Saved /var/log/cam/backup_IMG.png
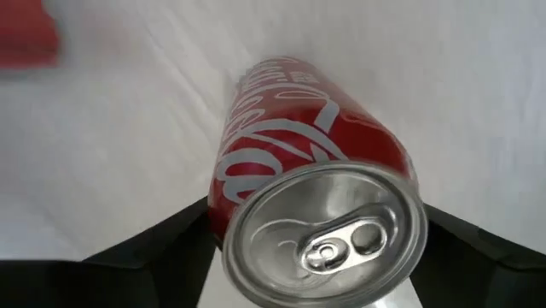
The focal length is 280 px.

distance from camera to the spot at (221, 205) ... 8 centimeters
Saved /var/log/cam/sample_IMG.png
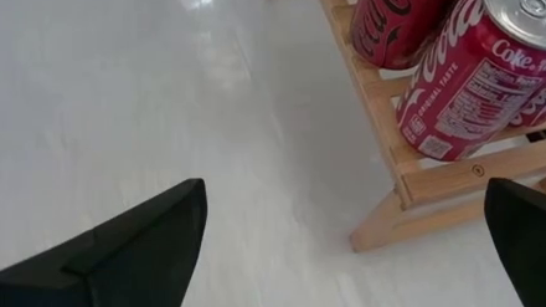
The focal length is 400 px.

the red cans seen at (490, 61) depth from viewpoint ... 18 centimeters
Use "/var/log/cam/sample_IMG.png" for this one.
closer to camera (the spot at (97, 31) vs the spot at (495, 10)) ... The spot at (495, 10)
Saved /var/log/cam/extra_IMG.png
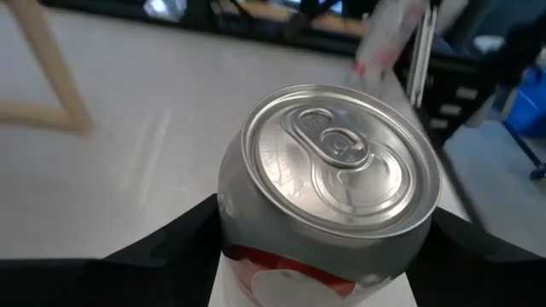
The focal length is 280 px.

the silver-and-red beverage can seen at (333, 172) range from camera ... 7 centimeters
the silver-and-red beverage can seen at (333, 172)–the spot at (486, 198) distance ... 193 centimeters
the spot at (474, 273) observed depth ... 6 centimeters
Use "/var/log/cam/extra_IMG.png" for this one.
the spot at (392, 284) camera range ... 25 centimeters
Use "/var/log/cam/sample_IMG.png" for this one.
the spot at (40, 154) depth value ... 45 centimeters
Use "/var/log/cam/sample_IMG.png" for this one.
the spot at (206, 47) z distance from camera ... 53 centimeters
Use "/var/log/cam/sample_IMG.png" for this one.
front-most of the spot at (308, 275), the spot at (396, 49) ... The spot at (396, 49)
